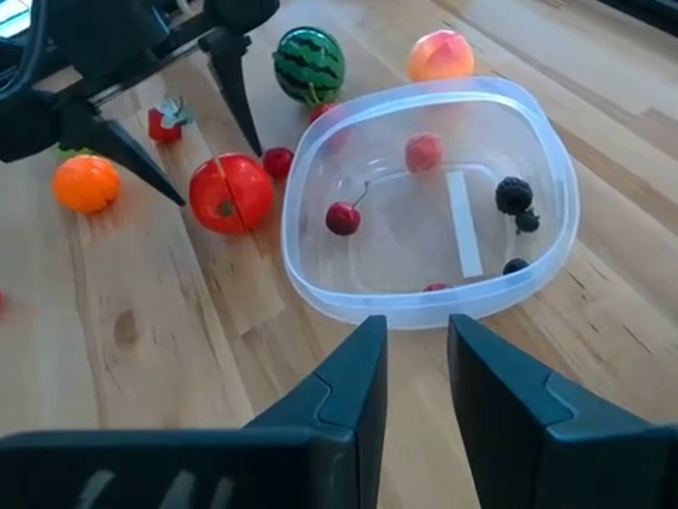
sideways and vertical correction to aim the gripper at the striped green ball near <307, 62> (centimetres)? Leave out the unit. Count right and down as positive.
[-7.3, -7.2]
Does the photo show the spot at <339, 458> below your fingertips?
Yes.
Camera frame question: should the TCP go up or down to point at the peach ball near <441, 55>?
up
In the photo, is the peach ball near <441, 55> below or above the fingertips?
Above.
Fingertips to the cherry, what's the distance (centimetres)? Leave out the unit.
22.0
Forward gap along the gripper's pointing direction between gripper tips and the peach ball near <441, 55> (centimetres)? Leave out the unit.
30.0
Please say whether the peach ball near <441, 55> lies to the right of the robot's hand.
Yes.
